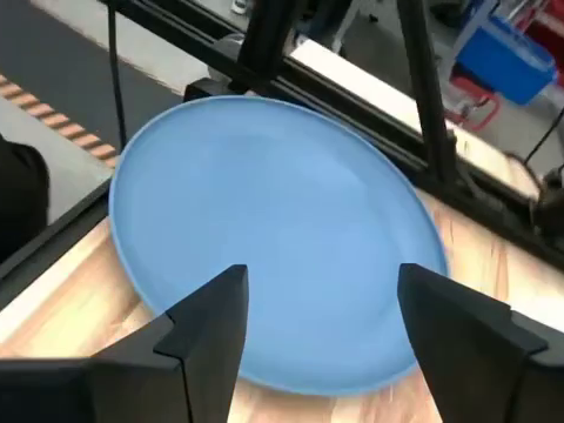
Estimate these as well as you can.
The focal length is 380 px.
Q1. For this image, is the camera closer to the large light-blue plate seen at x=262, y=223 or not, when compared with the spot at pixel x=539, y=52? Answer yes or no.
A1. Yes.

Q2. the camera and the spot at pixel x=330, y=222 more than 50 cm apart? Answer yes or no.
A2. No.

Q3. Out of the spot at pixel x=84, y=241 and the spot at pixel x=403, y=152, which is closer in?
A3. spot at pixel x=84, y=241

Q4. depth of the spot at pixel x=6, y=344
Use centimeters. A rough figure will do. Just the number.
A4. 18

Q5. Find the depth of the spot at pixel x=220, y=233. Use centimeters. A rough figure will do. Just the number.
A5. 26

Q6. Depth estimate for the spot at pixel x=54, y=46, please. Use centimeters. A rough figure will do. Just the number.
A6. 135

